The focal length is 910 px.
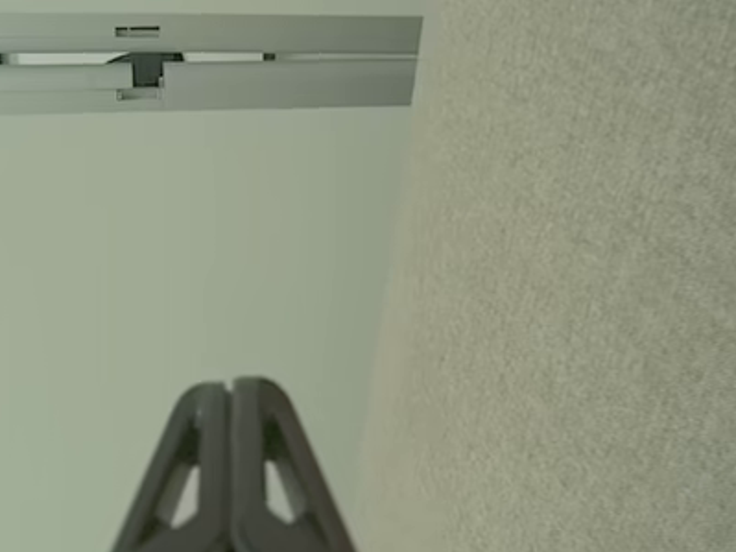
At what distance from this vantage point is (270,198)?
31.39 inches

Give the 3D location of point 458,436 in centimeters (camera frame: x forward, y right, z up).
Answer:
(34.8, 3.2, -6.0)

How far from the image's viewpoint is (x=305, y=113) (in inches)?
30.31

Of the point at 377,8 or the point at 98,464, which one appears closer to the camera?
the point at 377,8

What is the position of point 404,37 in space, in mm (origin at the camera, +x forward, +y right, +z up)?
(763, 26, 191)

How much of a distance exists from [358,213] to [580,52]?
1.847 feet

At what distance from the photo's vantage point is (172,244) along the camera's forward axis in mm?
798

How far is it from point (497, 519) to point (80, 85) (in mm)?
540

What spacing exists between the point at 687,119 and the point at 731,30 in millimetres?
21

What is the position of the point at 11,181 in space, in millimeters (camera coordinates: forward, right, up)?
(738, -300, 81)

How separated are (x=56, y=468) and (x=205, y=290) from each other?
0.26 meters

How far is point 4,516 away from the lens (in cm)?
89.9

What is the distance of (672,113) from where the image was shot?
224 mm

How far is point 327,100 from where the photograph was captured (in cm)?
77.0

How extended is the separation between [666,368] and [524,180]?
8.8 cm

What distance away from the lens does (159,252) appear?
2.620 ft

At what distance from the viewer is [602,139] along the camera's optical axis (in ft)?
0.82

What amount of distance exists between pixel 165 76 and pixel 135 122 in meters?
0.05

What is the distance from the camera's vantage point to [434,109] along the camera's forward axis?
0.39 meters
